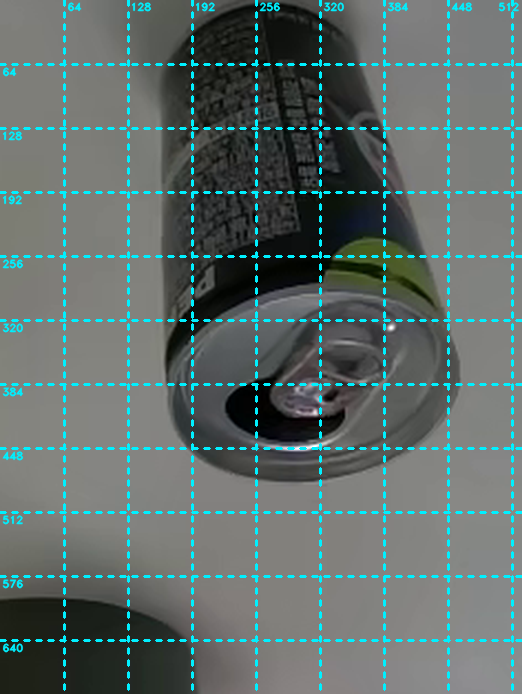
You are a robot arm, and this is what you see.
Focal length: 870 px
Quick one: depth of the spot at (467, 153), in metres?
around 0.239 m
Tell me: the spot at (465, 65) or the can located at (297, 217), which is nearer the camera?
the can located at (297, 217)
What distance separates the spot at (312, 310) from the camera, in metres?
around 0.144 m
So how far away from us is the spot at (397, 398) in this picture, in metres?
around 0.161 m
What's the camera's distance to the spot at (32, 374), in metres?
around 0.295 m
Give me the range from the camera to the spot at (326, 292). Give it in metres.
around 0.142 m
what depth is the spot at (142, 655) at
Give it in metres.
around 0.410 m
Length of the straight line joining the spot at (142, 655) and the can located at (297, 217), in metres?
around 0.316 m
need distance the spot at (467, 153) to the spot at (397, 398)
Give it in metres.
around 0.105 m
